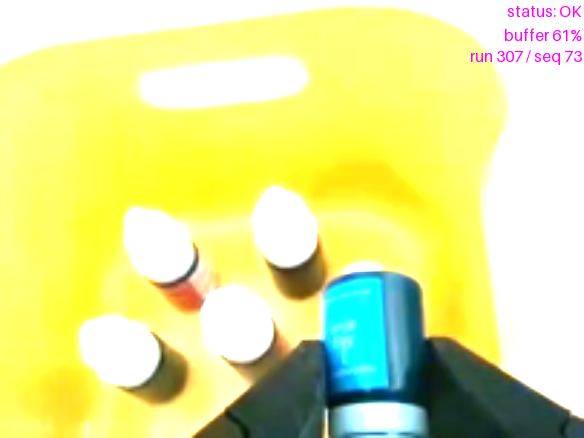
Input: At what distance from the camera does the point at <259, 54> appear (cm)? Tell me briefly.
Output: The depth is 16.1cm.
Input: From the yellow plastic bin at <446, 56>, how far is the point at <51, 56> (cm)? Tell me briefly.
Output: ~10.3cm
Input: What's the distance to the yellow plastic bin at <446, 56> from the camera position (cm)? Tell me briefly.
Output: Depth: 14.4cm.
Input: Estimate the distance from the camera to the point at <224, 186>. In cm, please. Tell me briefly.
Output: I'd say 20.1cm.
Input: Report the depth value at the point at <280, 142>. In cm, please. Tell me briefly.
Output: Somewhere near 18.5cm.
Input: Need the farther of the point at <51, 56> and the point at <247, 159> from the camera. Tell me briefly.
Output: The point at <247, 159>, it's more distant.
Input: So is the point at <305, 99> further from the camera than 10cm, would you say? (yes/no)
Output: Yes
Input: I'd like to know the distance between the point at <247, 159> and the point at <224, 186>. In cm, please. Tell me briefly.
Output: The distance is about 1.6cm.
